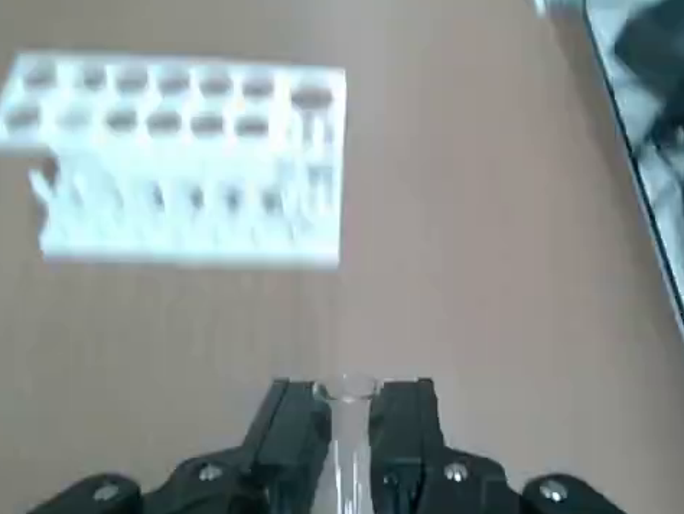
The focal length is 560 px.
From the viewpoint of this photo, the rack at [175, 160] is 15.7 inches away.
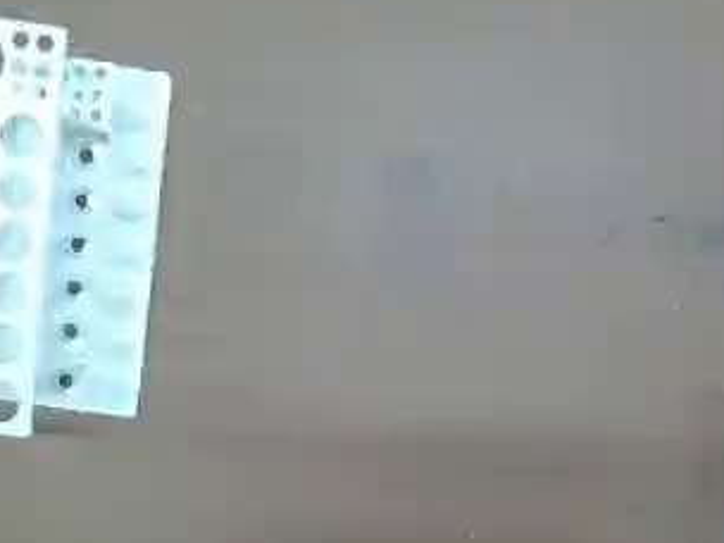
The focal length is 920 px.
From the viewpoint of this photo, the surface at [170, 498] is 24.0 inches away.
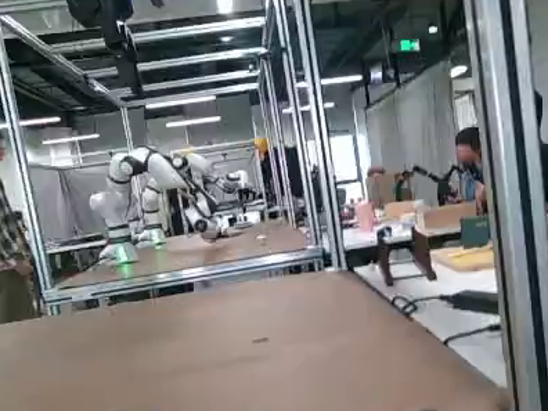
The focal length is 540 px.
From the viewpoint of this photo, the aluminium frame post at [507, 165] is 19.2 inches away.
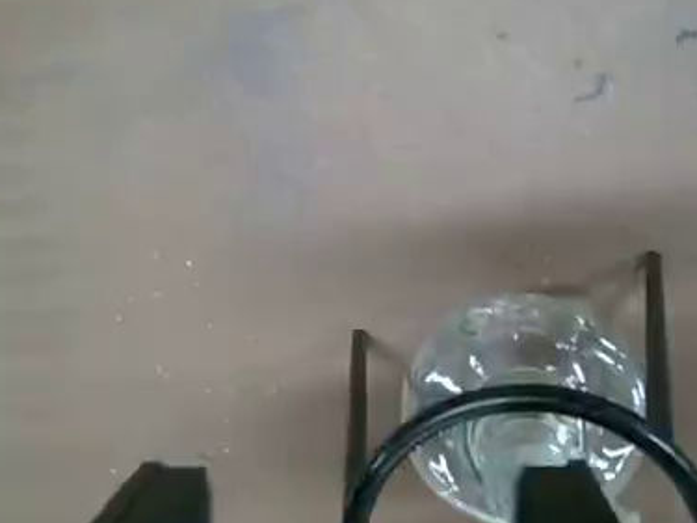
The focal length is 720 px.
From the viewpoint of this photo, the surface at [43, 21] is 11.3 inches away.
